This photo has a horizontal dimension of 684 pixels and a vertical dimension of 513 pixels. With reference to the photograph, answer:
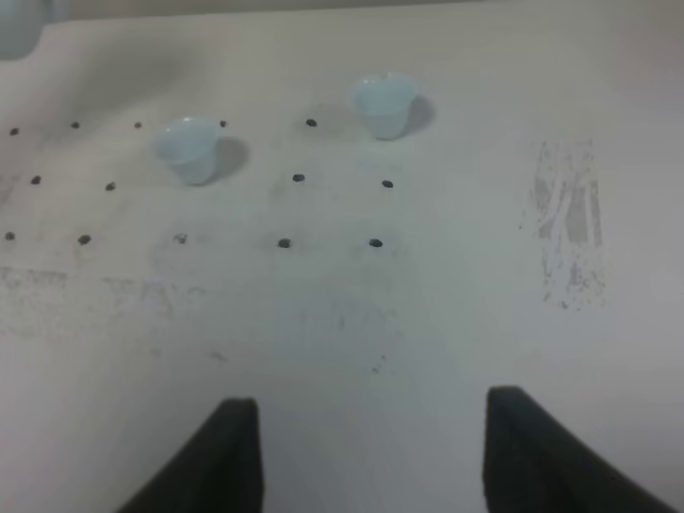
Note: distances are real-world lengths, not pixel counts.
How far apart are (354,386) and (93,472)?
16.9 centimetres

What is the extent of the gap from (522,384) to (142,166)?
38.4cm

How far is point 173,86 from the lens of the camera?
2.186 feet

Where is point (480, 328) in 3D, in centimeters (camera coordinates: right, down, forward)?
(9.3, 4.5, 42.6)

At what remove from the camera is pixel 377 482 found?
0.370 meters

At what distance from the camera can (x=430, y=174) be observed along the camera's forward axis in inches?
20.75

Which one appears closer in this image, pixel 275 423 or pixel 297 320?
pixel 275 423

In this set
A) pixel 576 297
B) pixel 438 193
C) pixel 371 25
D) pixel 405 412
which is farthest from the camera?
pixel 371 25

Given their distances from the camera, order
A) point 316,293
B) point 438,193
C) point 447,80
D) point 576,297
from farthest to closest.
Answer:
point 447,80 > point 438,193 > point 316,293 > point 576,297

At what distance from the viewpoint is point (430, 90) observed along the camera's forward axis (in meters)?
0.600

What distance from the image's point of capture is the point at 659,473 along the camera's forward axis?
35.1cm

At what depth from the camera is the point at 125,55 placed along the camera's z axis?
72.1 centimetres

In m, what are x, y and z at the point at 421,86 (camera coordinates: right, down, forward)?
(0.077, -0.164, 0.606)

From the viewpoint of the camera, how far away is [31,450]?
417mm

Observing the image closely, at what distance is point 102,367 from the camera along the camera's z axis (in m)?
0.451

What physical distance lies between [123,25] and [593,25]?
1.717ft

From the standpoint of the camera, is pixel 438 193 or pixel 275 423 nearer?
pixel 275 423

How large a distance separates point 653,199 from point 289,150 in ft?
0.974

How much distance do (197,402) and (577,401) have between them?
237 mm

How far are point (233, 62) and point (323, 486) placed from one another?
0.469m

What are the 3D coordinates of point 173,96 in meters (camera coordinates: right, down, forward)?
(-0.168, -0.166, 0.654)

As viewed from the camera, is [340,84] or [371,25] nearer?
[340,84]

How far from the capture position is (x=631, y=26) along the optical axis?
2.028 ft
